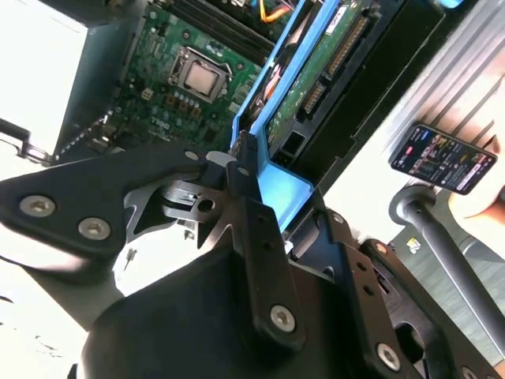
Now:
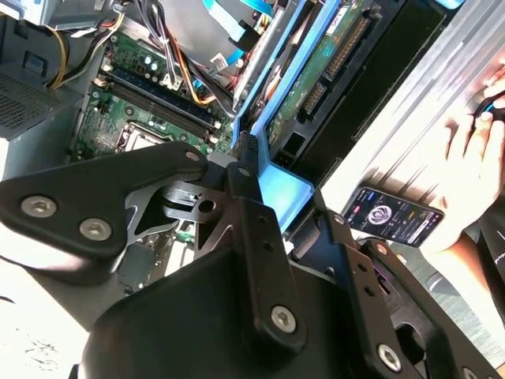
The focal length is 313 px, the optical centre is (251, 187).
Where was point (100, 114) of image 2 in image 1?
[156, 37]
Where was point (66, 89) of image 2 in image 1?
[121, 9]
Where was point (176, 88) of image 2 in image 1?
[241, 4]
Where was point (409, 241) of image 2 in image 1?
[458, 187]
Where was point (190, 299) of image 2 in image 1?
on the gripper
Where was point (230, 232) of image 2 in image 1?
on the gripper
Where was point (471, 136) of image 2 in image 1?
out of view
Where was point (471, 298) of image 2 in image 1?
out of view
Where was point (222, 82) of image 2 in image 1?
out of view
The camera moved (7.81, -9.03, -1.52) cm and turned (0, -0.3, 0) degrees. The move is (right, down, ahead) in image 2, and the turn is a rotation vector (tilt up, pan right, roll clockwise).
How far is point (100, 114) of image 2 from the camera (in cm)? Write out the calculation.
Same point in image 1: (156, 37)
Lens distortion: small
With the camera's turn undone = (156, 37) rotated by (0, 0.3, 0) degrees = (158, 37)
Disparity in y = 37 - 114 = -77 px
Pixels from centre = 37 - 187 = -150 px
Depth = (focal length · move down - pixels from centre · move ahead) / disparity = (313 · (-9.03) - (-150) · (-1.52)) / (-77) = (-2826.39 - 228) / (-77) = -3054.39 / (-77) = 39.7 cm
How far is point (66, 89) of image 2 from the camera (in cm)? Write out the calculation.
Same point in image 1: (121, 9)
Lens distortion: small
With the camera's turn undone = (121, 9) rotated by (0, 0.3, 0) degrees = (123, 9)
Disparity in y = 9 - 89 = -80 px
Pixels from centre = 9 - 187 = -178 px
Depth = (focal length · move down - pixels from centre · move ahead) / disparity = (313 · (-9.03) - (-178) · (-1.52)) / (-80) = (-2826.39 - 270.56) / (-80) = -3096.95 / (-80) = 38.7 cm
